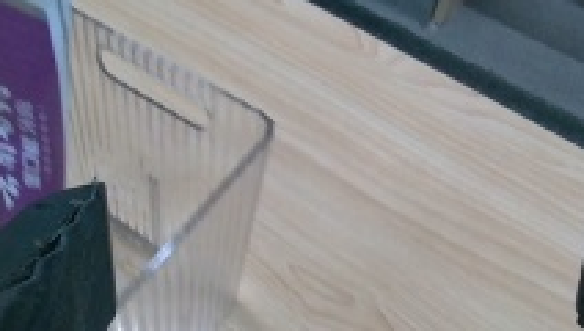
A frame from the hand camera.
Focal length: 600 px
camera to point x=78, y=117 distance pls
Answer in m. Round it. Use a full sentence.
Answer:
The distance from the camera to point x=78, y=117 is 0.26m.
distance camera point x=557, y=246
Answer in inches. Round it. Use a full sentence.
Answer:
Point x=557, y=246 sits 13in from the camera.
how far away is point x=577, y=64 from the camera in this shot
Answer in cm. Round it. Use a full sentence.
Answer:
Along the camera's viewing axis, point x=577, y=64 is 144cm out.
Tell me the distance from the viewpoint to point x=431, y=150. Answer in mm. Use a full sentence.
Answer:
The depth of point x=431, y=150 is 358mm.
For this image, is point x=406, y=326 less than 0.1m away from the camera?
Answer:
no
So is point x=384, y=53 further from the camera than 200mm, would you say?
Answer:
yes
